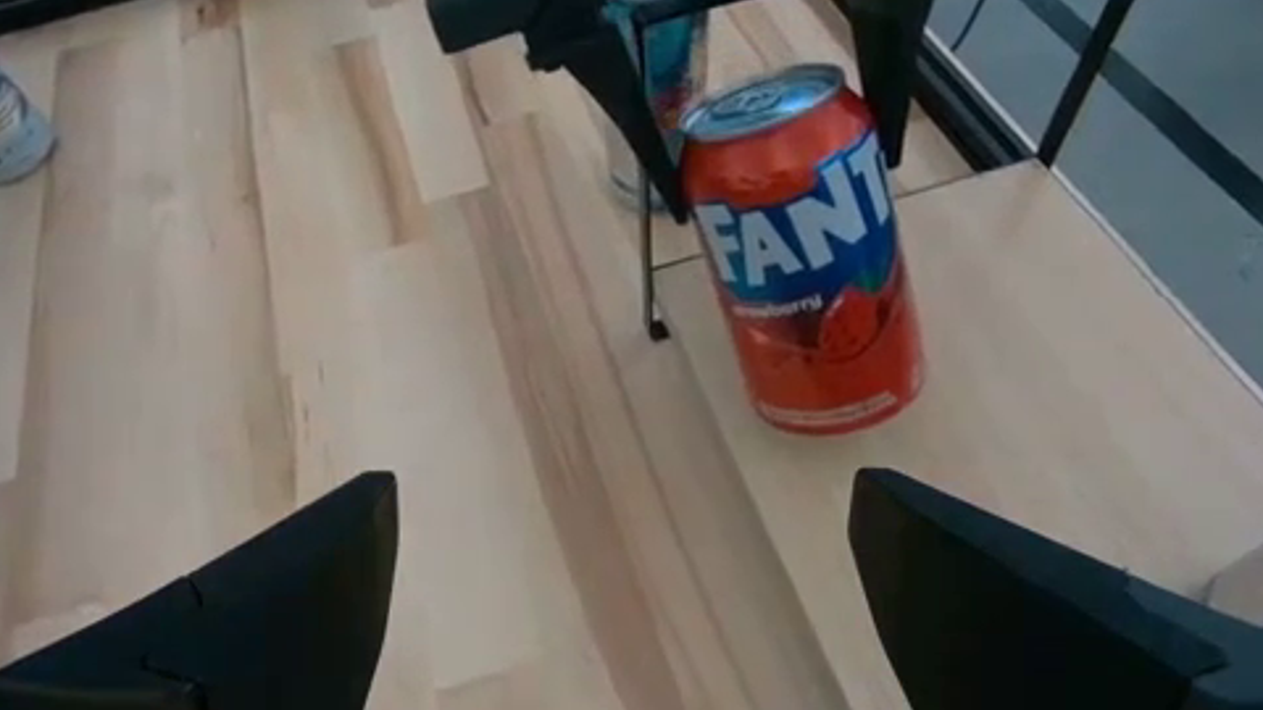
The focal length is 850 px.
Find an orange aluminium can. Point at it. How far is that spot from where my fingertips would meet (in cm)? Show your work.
Where the fingertips would meet: at (637, 496), depth: about 10.9 cm
Orange aluminium can: at (785, 169), depth: about 25.8 cm
Ahead = object depth - fingertip depth = 25.8 - 10.9 = 14.9 cm
Right of the fingertips: about 6.0 cm
Down from the fingertips: about -7.4 cm
Straight-line distance = sqrt(ahead^2 + right^2 + down^2) = sqrt(14.9^2 + 6.0^2 + (-7.4)^2) = 17.7 cm
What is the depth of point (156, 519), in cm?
39.8
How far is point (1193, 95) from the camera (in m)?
1.591
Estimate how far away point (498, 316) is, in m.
0.442
